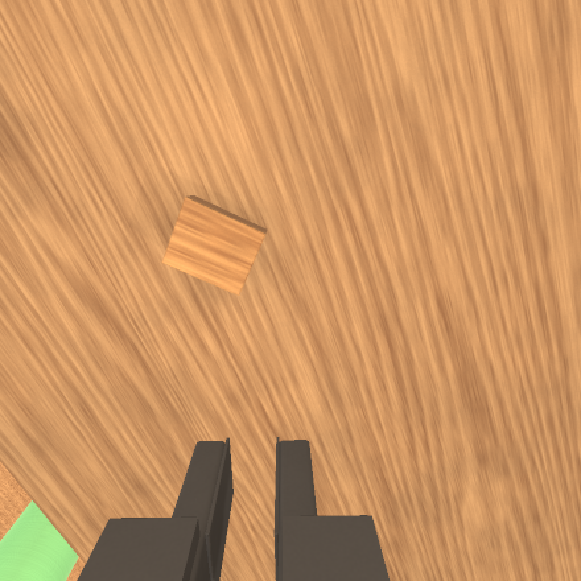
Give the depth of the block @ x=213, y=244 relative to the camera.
about 20.0 cm
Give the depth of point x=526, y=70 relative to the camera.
about 20.4 cm
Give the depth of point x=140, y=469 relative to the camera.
about 26.5 cm
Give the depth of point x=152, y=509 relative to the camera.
about 27.6 cm
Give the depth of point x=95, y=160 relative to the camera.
about 20.8 cm
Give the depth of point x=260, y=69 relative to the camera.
about 20.0 cm
